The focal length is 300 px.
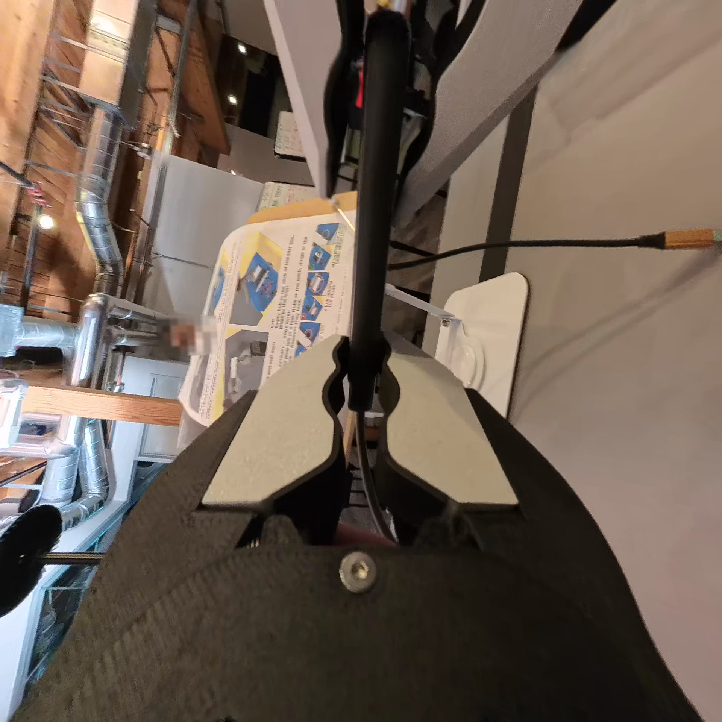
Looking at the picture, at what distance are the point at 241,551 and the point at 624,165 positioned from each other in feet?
1.15

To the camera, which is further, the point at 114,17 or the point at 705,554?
the point at 114,17

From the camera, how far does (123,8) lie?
2434 millimetres

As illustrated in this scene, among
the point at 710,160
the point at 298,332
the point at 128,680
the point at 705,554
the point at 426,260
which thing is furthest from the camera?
the point at 426,260

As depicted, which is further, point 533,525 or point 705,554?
point 705,554

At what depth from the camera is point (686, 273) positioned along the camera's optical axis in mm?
190

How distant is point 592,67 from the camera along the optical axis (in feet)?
0.94

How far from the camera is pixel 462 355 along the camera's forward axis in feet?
1.28

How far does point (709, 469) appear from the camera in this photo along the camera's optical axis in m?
0.17

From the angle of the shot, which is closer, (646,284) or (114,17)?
(646,284)

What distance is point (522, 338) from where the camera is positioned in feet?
1.03

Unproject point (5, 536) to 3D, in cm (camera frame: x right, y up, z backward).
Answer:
(-136.3, -67.1, -116.0)

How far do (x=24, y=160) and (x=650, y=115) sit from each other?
3897 millimetres

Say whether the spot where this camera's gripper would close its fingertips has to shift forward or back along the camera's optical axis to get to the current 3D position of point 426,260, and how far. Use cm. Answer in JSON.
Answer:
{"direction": "forward", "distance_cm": 37.7}

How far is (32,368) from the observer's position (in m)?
2.59

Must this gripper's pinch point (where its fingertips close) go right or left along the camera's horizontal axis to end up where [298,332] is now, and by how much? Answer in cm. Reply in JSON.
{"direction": "left", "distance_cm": 7.3}

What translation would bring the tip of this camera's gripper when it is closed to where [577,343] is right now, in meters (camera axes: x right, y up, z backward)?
(0.180, 0.004, -0.110)

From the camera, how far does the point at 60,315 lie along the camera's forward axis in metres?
3.00

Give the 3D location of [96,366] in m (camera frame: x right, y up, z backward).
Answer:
(-2.177, -0.045, -2.496)

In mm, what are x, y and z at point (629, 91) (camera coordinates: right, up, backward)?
(218, 218, -246)

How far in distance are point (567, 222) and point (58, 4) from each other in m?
4.83

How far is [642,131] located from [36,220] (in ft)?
11.23

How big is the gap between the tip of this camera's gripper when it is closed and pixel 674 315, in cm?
20.5

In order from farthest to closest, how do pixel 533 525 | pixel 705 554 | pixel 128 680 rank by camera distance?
pixel 705 554, pixel 533 525, pixel 128 680

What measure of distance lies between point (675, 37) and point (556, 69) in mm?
140

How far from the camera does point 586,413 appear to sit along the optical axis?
0.771ft

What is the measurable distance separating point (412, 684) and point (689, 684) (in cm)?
24.0
